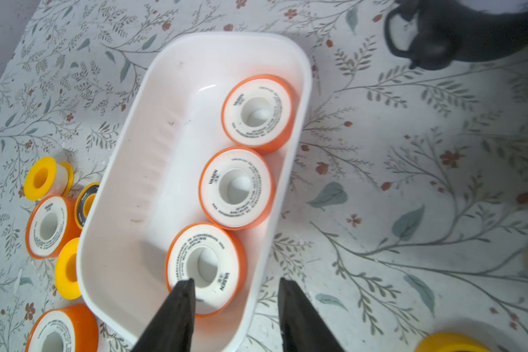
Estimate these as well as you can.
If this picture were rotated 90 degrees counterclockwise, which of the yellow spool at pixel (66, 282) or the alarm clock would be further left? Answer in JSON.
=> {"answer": "the alarm clock"}
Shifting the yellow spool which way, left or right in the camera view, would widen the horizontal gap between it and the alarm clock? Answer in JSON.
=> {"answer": "left"}
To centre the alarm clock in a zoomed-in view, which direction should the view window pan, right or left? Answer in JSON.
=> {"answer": "right"}
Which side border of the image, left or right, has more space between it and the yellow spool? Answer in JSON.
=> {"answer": "right"}
